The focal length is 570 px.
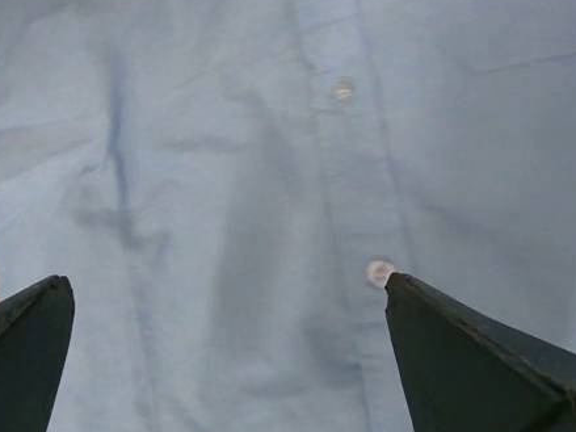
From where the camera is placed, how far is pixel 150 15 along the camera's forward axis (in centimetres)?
29.8

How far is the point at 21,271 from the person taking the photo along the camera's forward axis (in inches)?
11.63

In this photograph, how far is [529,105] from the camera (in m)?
0.243

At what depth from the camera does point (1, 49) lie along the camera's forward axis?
12.59 inches

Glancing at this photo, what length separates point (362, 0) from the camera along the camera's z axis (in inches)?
10.57

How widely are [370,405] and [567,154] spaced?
5.06 inches

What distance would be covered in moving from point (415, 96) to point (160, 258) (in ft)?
0.460

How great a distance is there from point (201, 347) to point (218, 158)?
91mm

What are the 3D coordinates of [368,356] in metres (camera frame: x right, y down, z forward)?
(0.033, 0.059, 0.244)

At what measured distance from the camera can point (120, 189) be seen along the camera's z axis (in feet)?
0.939

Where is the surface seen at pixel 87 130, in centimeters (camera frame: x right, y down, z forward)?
(-10.8, -4.6, 29.6)

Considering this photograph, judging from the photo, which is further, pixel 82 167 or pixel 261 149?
pixel 82 167

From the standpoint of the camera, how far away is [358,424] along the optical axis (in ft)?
0.786

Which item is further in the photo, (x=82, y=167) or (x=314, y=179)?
(x=82, y=167)

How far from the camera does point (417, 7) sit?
0.261 meters

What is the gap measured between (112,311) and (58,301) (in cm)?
14.9

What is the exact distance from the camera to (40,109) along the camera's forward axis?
0.305m

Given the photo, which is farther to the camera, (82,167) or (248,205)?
(82,167)

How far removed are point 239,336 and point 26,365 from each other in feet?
0.506

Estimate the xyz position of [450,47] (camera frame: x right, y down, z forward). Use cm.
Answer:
(7.0, -7.3, 25.5)

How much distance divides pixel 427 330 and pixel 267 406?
0.482 feet
